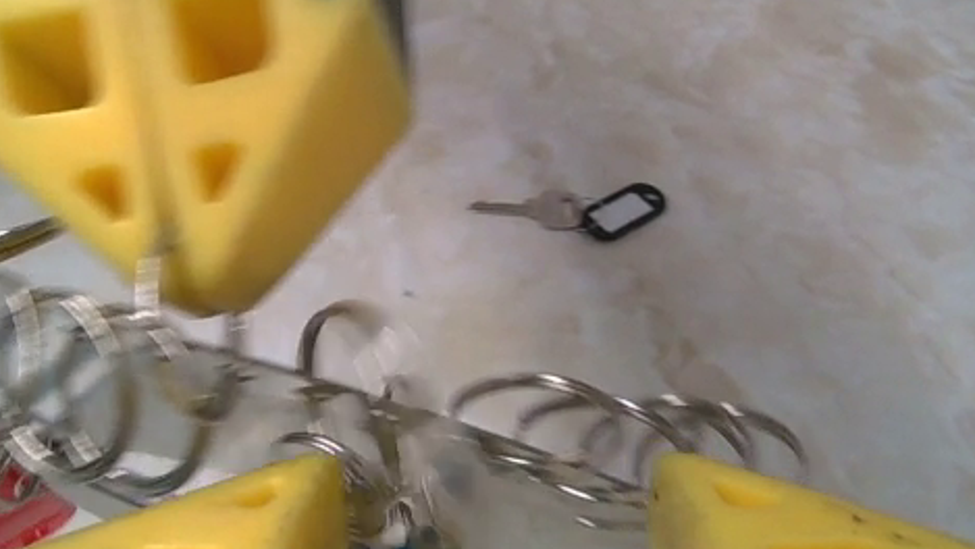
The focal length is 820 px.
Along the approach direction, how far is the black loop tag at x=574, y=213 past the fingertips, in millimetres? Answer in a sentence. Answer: Counting only the direction the gripper points, the black loop tag at x=574, y=213 is ahead of the jaw tips by 277 millimetres.
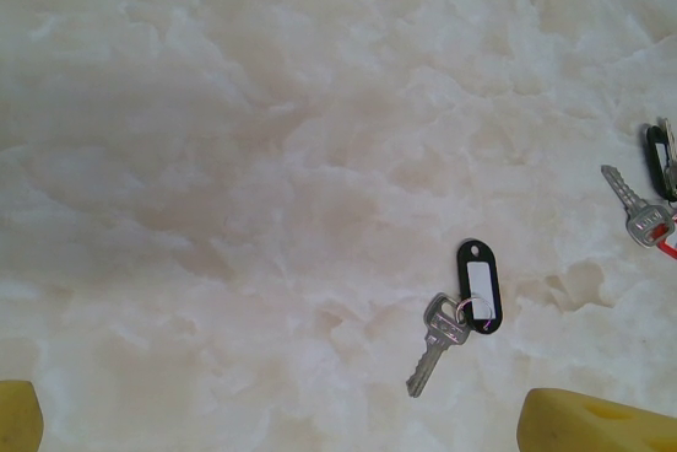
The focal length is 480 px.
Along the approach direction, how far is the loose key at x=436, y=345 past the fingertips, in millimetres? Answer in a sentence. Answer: Counting only the direction the gripper points, the loose key at x=436, y=345 is ahead of the jaw tips by 122 millimetres.
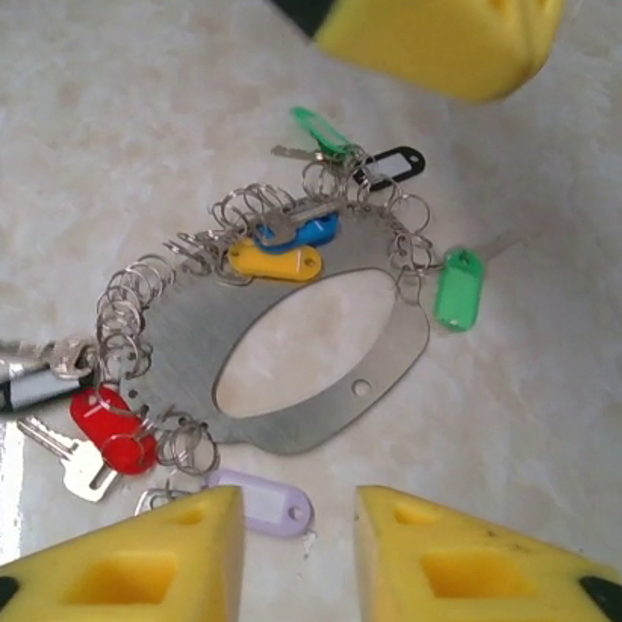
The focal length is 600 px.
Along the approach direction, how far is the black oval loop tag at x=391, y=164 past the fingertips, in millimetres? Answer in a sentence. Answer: Counting only the direction the gripper points, the black oval loop tag at x=391, y=164 is ahead of the jaw tips by 286 millimetres.
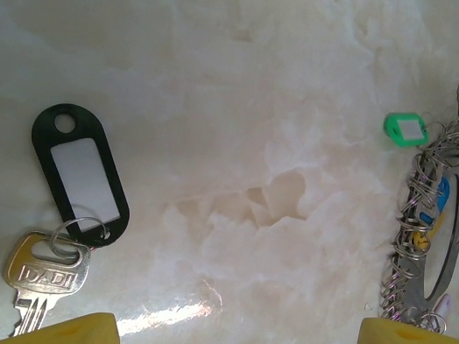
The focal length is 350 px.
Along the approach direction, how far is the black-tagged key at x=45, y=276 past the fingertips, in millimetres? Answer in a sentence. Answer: Counting only the direction the gripper points, the black-tagged key at x=45, y=276 is ahead of the jaw tips by 23 millimetres.
